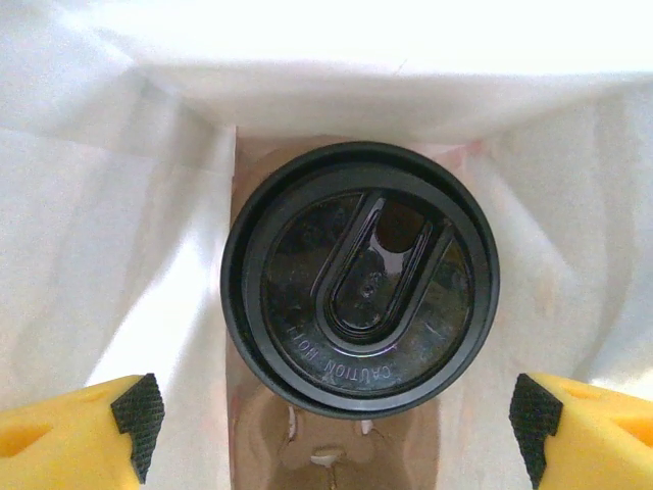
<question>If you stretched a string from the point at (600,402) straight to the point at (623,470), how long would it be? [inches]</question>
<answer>0.6</answer>
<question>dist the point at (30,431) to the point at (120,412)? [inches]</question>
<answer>0.6</answer>
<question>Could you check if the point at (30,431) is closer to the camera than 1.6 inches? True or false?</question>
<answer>false</answer>
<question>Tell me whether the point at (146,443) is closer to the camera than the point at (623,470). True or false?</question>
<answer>false</answer>
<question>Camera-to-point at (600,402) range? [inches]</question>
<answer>2.9</answer>
